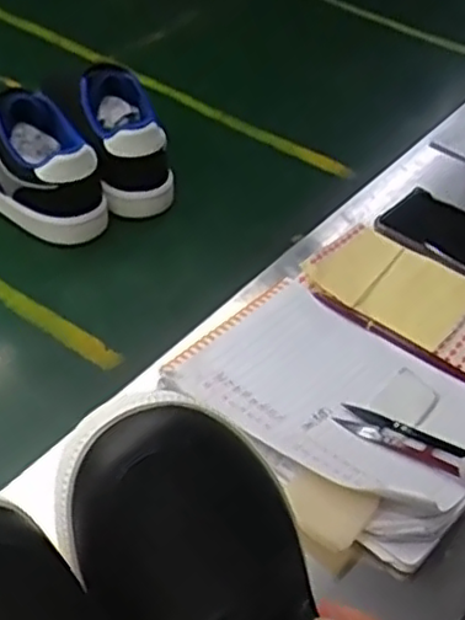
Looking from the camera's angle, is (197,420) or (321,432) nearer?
(197,420)

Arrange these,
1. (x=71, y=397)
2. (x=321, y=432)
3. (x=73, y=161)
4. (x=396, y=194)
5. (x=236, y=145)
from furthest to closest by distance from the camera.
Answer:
1. (x=236, y=145)
2. (x=396, y=194)
3. (x=73, y=161)
4. (x=71, y=397)
5. (x=321, y=432)

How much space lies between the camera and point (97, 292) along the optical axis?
0.72 metres

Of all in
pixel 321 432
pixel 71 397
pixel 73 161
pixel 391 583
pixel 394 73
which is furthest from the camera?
pixel 394 73

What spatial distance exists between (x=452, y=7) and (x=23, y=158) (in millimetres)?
665

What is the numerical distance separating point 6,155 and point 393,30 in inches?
21.85

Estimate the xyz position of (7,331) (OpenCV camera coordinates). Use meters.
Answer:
(-0.174, 0.017, 0.604)

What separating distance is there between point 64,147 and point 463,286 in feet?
1.19

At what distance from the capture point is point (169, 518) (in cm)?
25.4

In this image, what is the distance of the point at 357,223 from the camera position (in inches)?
27.33

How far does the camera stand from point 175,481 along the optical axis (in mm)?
258

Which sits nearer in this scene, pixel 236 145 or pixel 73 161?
pixel 73 161

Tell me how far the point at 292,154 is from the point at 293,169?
0.03m

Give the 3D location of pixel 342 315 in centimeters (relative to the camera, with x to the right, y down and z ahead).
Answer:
(8.3, 0.5, 58.8)

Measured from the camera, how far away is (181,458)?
0.26m

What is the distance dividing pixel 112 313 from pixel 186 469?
17.60 inches

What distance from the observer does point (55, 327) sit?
23.97 inches

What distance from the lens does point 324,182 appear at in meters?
0.80

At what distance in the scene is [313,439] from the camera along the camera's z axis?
49.7cm

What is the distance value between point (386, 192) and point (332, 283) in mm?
165

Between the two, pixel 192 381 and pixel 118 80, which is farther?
pixel 118 80

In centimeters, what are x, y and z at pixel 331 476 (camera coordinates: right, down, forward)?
(6.1, 10.2, 46.8)

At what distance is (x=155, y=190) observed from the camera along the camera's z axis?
724mm
